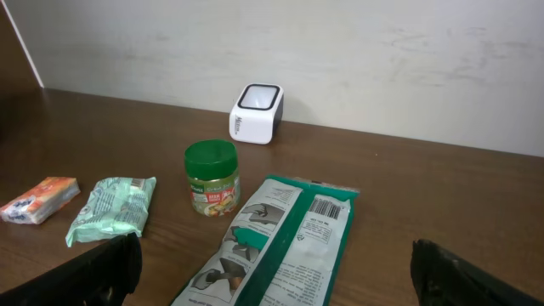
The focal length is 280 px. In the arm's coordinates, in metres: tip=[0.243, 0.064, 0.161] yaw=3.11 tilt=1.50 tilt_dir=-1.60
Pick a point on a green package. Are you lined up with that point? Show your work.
Green package: pixel (112, 216)
Where the gripper would land if lowered vertically: below the picture
Error right in the picture: about -0.184 m
Error up in the picture: about 0.175 m
Picture right, in the arm's axes = (cos(yaw), sin(yaw)) = (cos(3.11), sin(3.11)) = (-1.000, 0.032)
Picture up, in the arm's axes = (-sin(yaw), cos(yaw)) = (-0.032, -1.000)
Move = error right * picture right + error up * picture up = -0.184 * (-1.000, 0.032) + 0.175 * (-0.032, -1.000) = (0.178, -0.181) m
New position = tip + move = (0.243, 0.064) + (0.178, -0.181) = (0.421, -0.117) m
Distance to move = sqrt(0.178^2 + (-0.181)^2) = 0.254 m
Lined up (within 0.02 m)? 0.254 >= 0.02, so no
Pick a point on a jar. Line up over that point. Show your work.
Jar: pixel (210, 154)
Where the gripper would land if lowered vertically: below the picture
Error right in the picture: about -0.075 m
Error up in the picture: about 0.231 m
Picture right, in the arm's axes = (cos(yaw), sin(yaw)) = (cos(3.11), sin(3.11)) = (-1.000, 0.032)
Picture up, in the arm's axes = (-sin(yaw), cos(yaw)) = (-0.032, -1.000)
Move = error right * picture right + error up * picture up = -0.075 * (-1.000, 0.032) + 0.231 * (-0.032, -1.000) = (0.068, -0.233) m
New position = tip + move = (0.243, 0.064) + (0.068, -0.233) = (0.311, -0.169) m
Distance to move = sqrt(0.068^2 + (-0.233)^2) = 0.243 m
Lined up before the move (within 0.02 m)? 0.243 >= 0.02, so no
